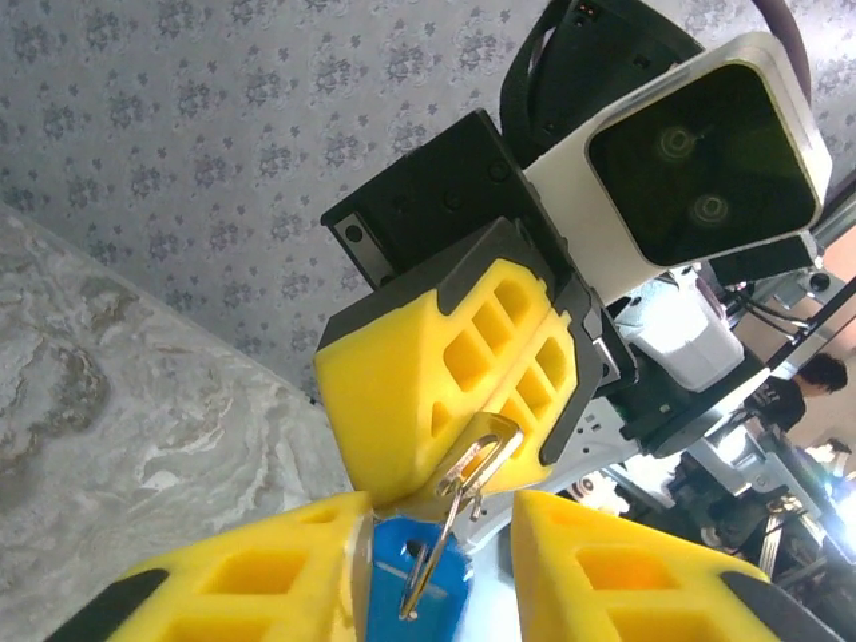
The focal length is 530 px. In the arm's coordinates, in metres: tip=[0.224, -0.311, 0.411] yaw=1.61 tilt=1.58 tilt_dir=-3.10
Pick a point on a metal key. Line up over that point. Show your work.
Metal key: at (502, 424)
Spot straight below the gripper: (441, 519)
Offset right in the picture: about 0.000 m
Offset up in the picture: about 0.010 m
Picture right, in the arm's axes = (cos(yaw), sin(yaw)) = (cos(1.61), sin(1.61)) = (-0.039, 0.999)
Picture up, in the arm's axes = (-sin(yaw), cos(yaw)) = (-0.999, -0.039)
Move = offset right * picture right + offset up * picture up = 0.000 * (-0.039, 0.999) + 0.010 * (-0.999, -0.039) = (-0.010, 0.000) m
New position = tip + move = (0.224, -0.311) + (-0.010, 0.000) = (0.214, -0.311) m
Length of the move = sqrt((-0.010)^2 + 0.000^2) = 0.010 m
Lined up before moving (within 0.02 m)? 0.010 < 0.02, so yes
